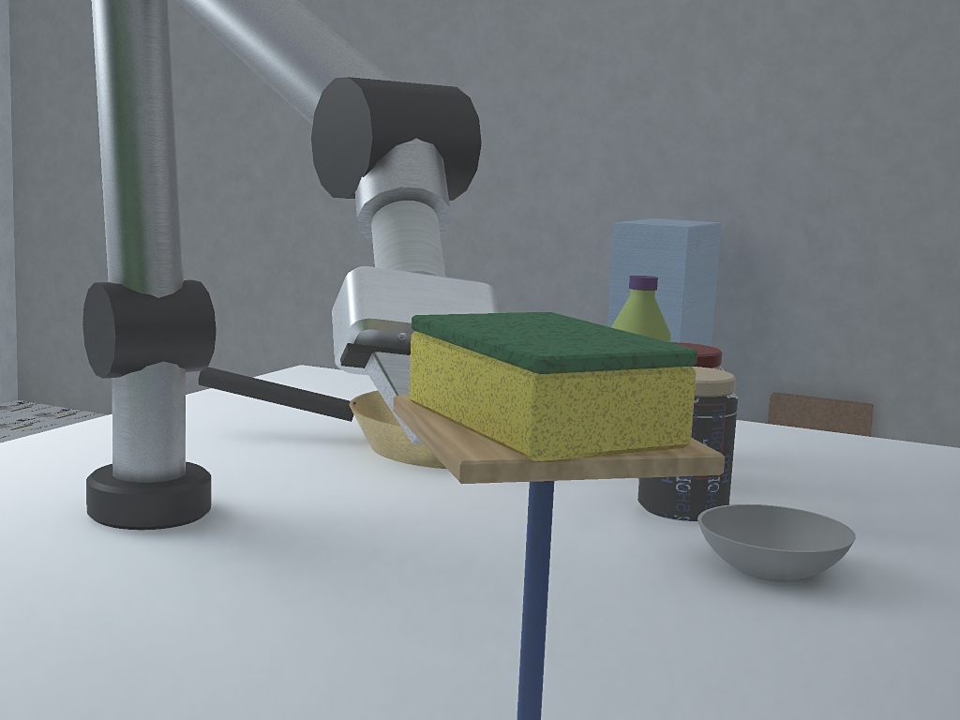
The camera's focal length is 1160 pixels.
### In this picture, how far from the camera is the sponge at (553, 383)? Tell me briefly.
Looks like 391 mm.

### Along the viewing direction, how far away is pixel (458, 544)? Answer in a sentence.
The depth is 954 mm.

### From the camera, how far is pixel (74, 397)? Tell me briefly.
Estimated at 4836 mm.

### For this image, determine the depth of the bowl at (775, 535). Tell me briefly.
Depth: 969 mm.

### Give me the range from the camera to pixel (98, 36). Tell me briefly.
Roughly 939 mm.

